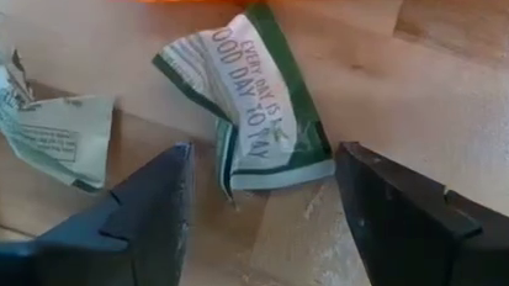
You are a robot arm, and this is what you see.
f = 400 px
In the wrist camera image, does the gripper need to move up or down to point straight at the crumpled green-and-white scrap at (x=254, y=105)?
up
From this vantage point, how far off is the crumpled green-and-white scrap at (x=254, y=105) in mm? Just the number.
108
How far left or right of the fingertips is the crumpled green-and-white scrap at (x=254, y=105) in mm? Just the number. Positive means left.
4
